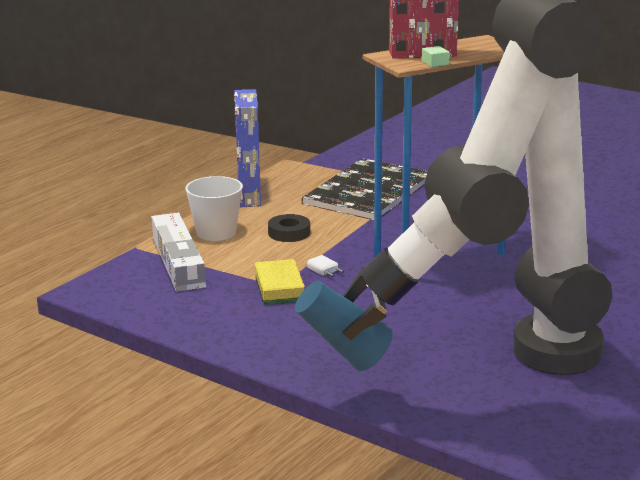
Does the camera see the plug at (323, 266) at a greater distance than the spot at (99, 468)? No.
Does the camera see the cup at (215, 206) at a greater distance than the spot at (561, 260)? Yes.
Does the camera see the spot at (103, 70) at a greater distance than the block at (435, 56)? Yes.
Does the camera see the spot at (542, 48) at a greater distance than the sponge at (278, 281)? No.
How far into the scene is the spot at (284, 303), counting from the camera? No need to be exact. Maybe 1.7 metres.
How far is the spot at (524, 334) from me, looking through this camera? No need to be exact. Approximately 1.6 metres.
